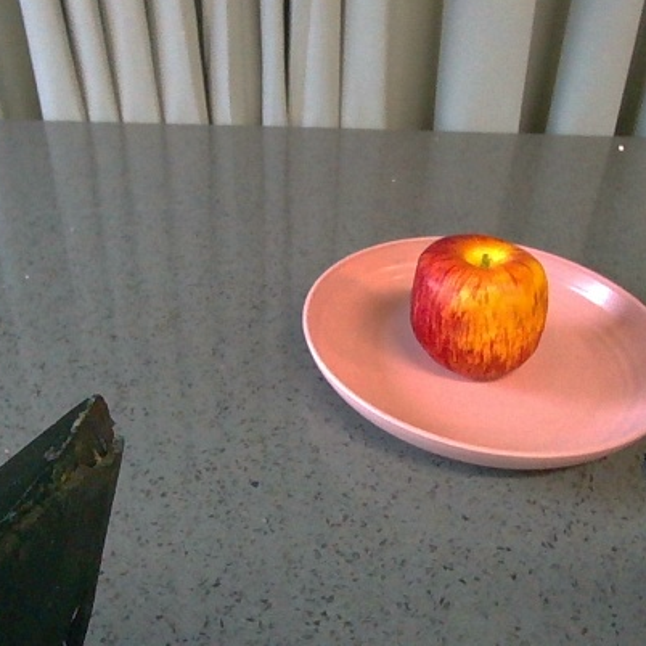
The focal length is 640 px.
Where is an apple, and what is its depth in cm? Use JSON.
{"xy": [479, 301], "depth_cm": 30.5}
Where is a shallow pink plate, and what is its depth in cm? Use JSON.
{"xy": [576, 404], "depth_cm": 32.4}
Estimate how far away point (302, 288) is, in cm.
42.6
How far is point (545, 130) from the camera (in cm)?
75.7
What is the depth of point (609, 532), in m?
0.261
